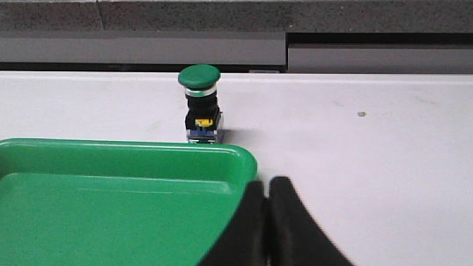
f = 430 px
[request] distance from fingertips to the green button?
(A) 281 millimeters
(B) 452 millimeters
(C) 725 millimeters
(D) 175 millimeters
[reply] (A)
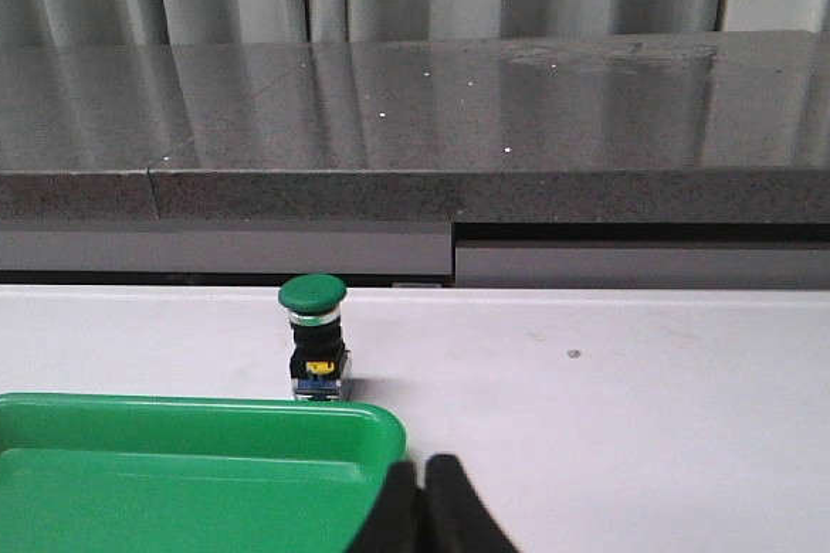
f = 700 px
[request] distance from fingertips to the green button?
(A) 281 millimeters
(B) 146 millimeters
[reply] (A)
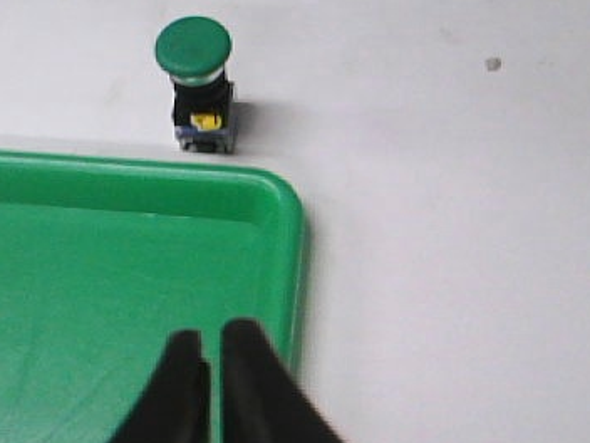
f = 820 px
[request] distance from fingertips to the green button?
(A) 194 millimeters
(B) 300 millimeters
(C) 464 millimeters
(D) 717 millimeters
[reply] (B)
